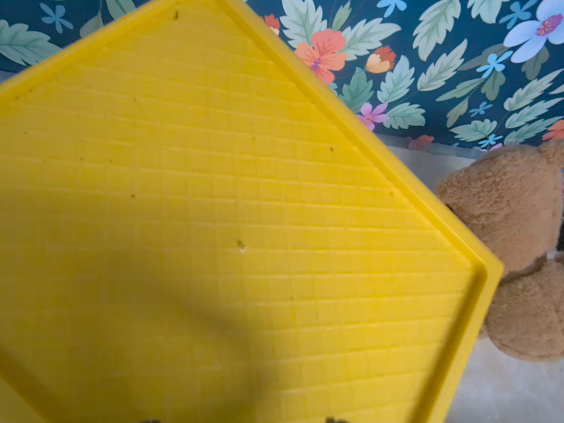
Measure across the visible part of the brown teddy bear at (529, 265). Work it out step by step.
Real size ≈ 23.0 cm
Edge pixels: (512, 146), (543, 360)
Apparent size = √((543 − 512)² + (360 − 146)²) = 216 px
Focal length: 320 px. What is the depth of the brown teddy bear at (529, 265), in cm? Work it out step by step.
Depth = focal length × real size / apparent size = 320 × 23.0 / 216 = 34.1 cm
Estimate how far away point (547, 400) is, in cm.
44.4
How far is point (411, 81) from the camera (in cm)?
43.3
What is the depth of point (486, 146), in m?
0.577
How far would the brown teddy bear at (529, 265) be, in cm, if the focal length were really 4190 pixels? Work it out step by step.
Depth = focal length × real size / apparent size = 4190 × 23.0 / 216 = 446.2 cm
